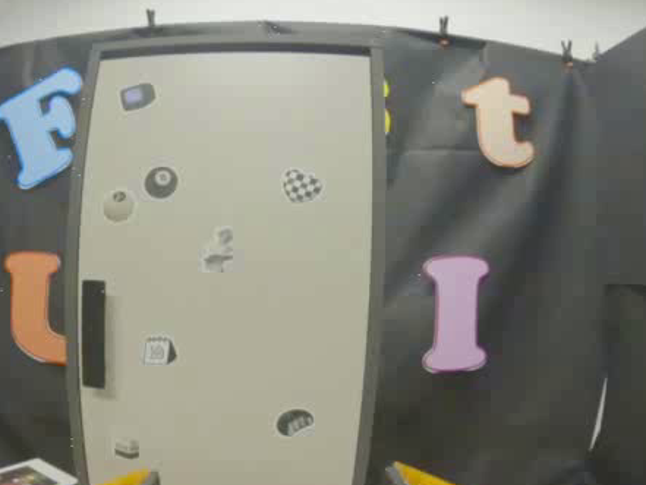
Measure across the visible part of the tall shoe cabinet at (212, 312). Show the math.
Physical size ≈ 38.2 cm
Endpoints: (64, 307), (376, 318)
Apparent size = sqrt((376 - 64)^2 + (318 - 307)^2) = 312 px
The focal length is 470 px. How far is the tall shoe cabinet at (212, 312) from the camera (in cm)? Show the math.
Depth = focal length * physical size / apparent size = 470 * 38.2 / 312 = 57.5 cm
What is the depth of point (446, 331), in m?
1.128
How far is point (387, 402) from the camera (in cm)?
115.6
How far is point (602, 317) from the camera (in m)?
0.966
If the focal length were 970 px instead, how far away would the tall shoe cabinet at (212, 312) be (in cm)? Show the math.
Depth = focal length * physical size / apparent size = 970 * 38.2 / 312 = 118.8 cm
